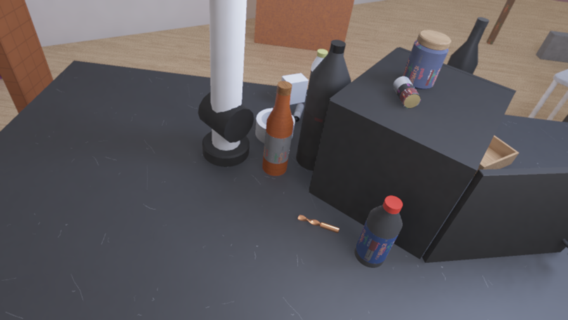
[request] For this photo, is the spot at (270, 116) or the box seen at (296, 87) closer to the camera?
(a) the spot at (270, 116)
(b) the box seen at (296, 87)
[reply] (a)
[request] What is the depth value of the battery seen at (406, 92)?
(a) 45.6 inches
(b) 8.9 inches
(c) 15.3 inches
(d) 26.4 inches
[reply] (d)
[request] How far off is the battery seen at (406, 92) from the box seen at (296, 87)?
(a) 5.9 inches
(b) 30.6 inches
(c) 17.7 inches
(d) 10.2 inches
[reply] (c)
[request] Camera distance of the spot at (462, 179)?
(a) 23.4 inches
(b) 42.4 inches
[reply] (a)
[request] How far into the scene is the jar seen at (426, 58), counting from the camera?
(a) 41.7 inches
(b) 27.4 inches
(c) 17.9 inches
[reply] (b)
